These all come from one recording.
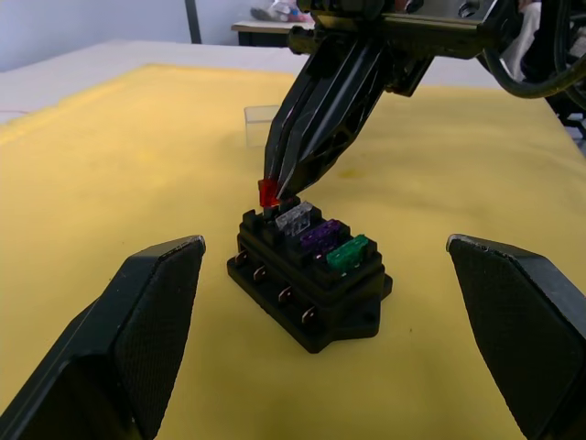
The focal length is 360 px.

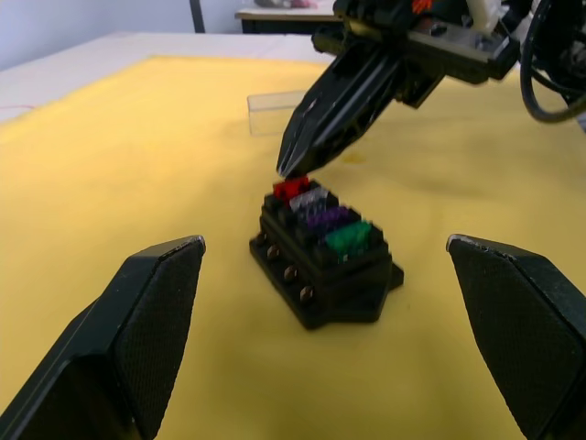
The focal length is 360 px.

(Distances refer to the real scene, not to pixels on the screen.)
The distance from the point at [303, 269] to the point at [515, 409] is 9.6 cm.
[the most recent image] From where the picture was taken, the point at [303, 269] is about 15.7 cm away.
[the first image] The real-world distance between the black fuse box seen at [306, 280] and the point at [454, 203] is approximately 11.9 cm.
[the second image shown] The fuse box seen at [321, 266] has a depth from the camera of 14.4 cm.
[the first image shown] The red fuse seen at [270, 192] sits 15.9 cm from the camera.
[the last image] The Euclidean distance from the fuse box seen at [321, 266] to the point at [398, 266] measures 4.4 cm.
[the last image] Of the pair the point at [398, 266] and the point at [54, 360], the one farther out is the point at [398, 266].
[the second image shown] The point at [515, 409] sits 7.1 cm from the camera.
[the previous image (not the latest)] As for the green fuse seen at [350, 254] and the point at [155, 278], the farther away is the green fuse seen at [350, 254].
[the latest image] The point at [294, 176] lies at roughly 18.0 cm from the camera.
